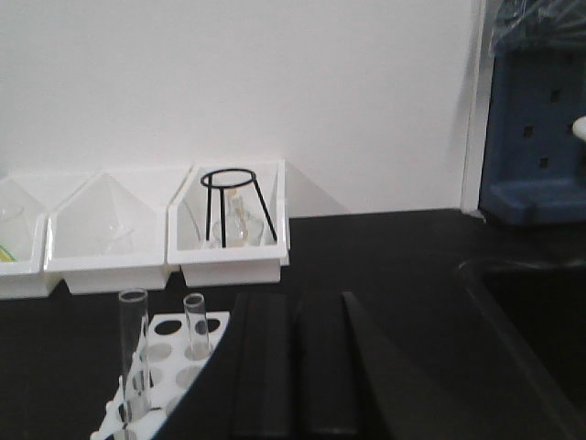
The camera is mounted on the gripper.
For the rack at [174, 353] versus the blue box at [533, 138], the deeper object is the blue box.
Looking through the camera, pixel [508, 287] is about 59.1 cm away.
The distance between the lens and the taller test tube at [134, 353] is 30.0 cm.
From the lens, pixel [496, 128] is about 73.6 cm away.
Relative to the camera, pixel [296, 225] sits at a depth of 78.7 cm.
